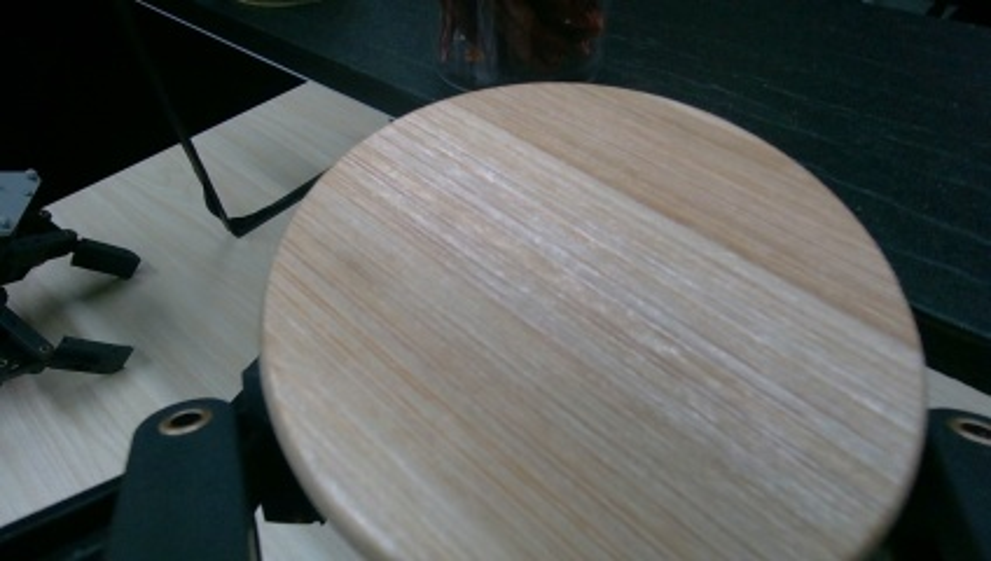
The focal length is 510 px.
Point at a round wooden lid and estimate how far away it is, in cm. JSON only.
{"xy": [592, 356], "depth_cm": 6.7}
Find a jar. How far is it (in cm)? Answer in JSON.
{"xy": [510, 40], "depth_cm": 16.3}
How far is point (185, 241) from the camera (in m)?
0.438
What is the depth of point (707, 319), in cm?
6.9
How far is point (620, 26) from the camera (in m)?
0.221
